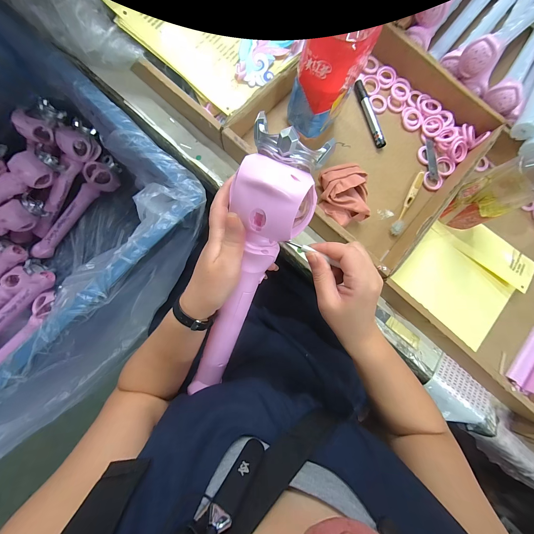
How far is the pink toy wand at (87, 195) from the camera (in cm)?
71.2
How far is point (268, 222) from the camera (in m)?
0.24
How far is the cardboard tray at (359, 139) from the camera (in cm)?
41.2
